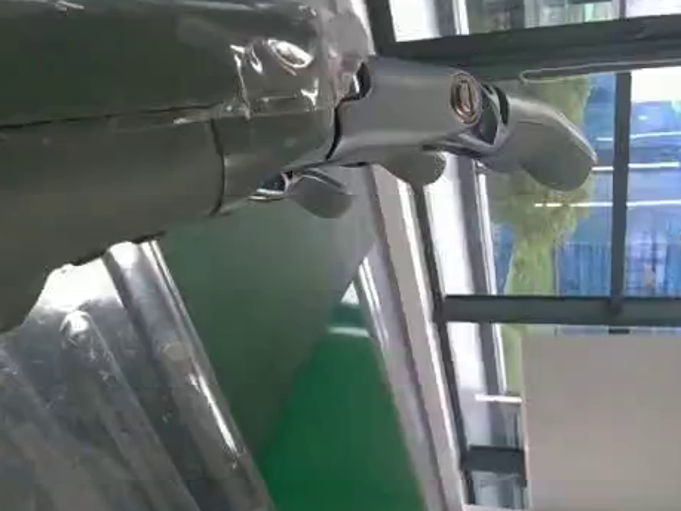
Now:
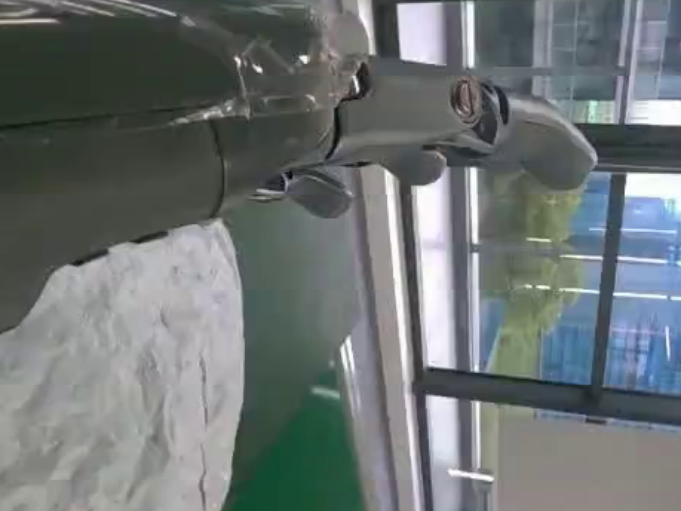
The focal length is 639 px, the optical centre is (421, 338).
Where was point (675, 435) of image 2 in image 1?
out of view
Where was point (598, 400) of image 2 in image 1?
[619, 311]
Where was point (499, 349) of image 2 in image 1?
[515, 271]
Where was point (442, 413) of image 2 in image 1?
[464, 340]
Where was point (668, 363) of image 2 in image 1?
out of view
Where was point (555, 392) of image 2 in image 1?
[576, 307]
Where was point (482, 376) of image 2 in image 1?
[501, 298]
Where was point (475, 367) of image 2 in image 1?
[493, 290]
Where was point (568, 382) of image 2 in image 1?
[588, 295]
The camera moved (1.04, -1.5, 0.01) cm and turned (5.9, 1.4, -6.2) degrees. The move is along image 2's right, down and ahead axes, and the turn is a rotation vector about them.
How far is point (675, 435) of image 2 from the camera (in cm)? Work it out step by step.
In image 1: out of view, so can't triangulate
Estimated depth ~ 271.2 cm
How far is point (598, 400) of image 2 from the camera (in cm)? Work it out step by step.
In image 1: (619, 311)
Lens distortion: small
Without the rotation = (619, 311) rotated by (-5.9, -1.4, 6.2) degrees = (601, 397)
Disparity in x = 601 - 598 = 3 px, too small to triangulate
Estimated depth ~ 289.8 cm
